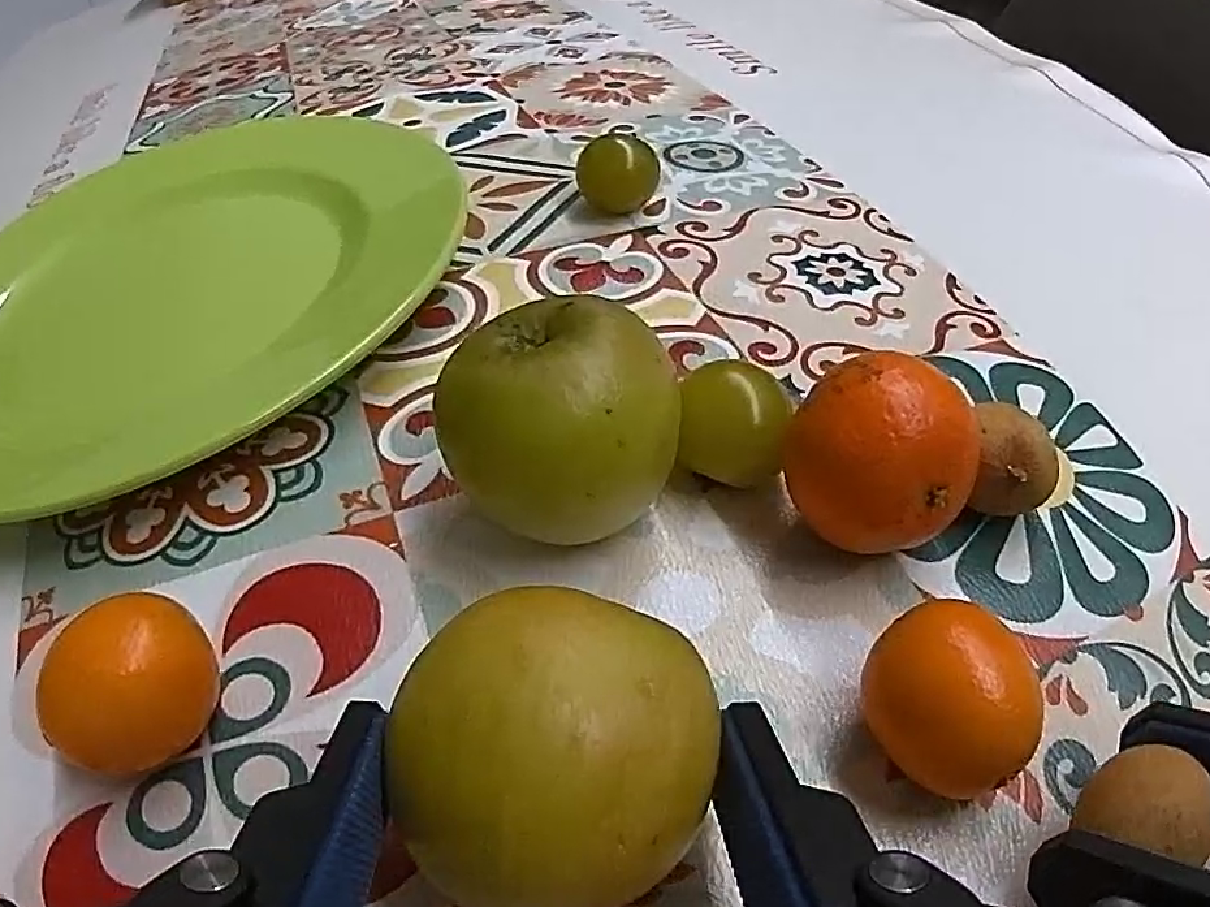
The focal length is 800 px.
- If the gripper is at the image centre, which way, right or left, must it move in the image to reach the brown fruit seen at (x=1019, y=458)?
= right
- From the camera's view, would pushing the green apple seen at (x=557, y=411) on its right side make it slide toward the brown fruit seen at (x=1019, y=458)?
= no
